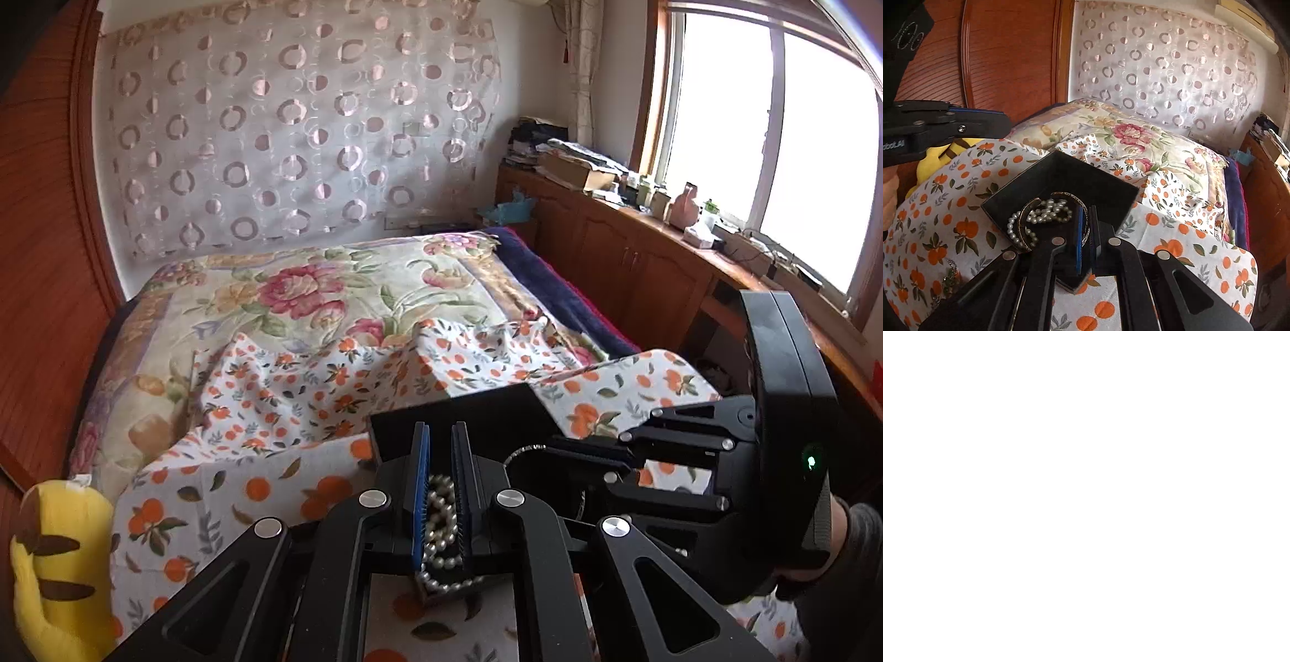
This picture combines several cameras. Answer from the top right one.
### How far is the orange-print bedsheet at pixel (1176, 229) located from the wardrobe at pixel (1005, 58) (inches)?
Around 41 inches.

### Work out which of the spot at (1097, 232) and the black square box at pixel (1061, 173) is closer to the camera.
The spot at (1097, 232).

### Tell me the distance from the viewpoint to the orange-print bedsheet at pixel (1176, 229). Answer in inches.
Around 7 inches.

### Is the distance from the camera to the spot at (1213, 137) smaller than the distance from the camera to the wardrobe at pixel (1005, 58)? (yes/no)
No.

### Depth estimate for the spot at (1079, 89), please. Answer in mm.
Around 1994 millimeters.

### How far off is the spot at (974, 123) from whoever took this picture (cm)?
Around 8 centimeters.

